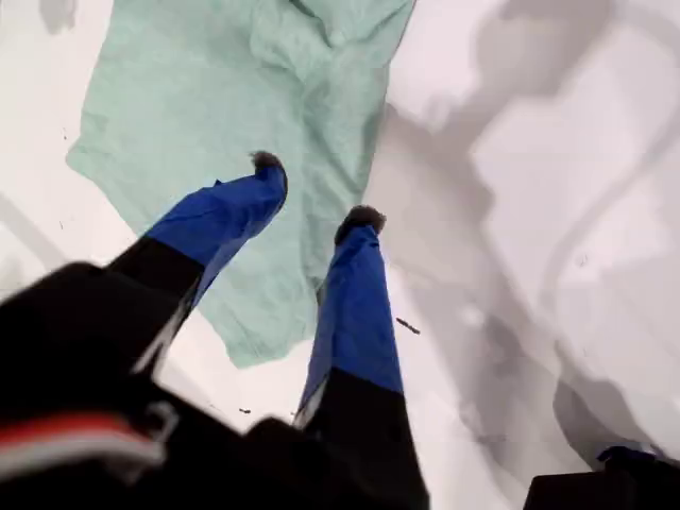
| depth reading for the t-shirt near 202,96 (centimeters) | 35.3 |
| closer to viewer the spot at pixel 578,138 vs the spot at pixel 420,173 | spot at pixel 578,138 |
| how much farther the spot at pixel 439,198 is than the spot at pixel 611,217 (centimeters) | 4.1 |
| depth at the spot at pixel 606,18 (centimeters) | 22.7 |
| d_depth(the spot at pixel 276,267, the spot at pixel 563,82) (centimeters) | 10.6 |
